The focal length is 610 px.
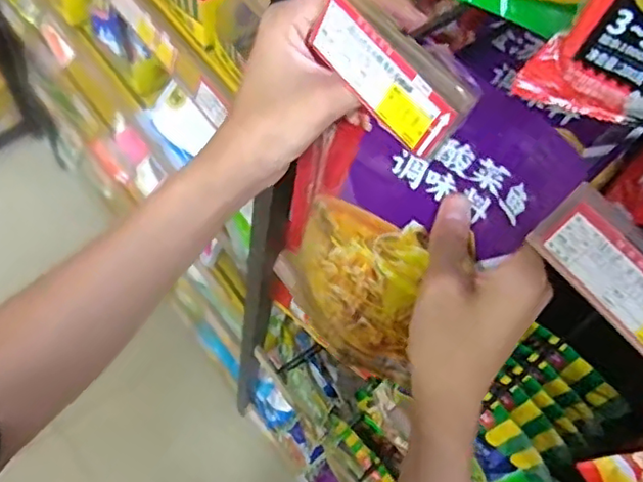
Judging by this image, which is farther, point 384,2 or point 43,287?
point 43,287

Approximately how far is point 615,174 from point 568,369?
0.239 meters

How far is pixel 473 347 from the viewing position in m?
0.350

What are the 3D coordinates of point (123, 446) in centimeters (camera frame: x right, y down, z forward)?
(-51.4, 53.3, 151.4)

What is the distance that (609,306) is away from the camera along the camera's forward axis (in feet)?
0.945

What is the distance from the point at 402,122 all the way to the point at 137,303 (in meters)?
0.200

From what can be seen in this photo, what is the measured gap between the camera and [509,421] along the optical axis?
63.0 cm

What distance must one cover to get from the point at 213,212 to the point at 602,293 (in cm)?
21.8

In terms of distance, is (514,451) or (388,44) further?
(514,451)

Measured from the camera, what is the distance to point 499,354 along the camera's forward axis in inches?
14.03

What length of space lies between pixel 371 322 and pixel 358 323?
1.1 centimetres

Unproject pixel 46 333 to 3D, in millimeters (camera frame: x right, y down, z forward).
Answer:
(-171, 57, 364)

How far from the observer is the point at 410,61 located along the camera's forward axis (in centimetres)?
31.4

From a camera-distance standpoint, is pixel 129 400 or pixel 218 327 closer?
pixel 218 327

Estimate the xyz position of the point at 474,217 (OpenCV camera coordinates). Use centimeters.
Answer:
(9.1, -1.3, 38.3)

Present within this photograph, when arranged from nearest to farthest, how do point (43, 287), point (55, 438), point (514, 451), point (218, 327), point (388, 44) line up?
1. point (388, 44)
2. point (43, 287)
3. point (514, 451)
4. point (218, 327)
5. point (55, 438)

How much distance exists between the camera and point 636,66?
0.264 metres

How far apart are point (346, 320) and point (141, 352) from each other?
121.8cm

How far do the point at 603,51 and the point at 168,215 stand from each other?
0.789 ft

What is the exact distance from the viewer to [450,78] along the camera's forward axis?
305 mm

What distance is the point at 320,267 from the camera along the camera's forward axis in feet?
1.576

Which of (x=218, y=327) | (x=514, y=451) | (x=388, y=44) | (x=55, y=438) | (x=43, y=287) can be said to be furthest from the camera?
(x=55, y=438)

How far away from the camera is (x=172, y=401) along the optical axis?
156.0cm
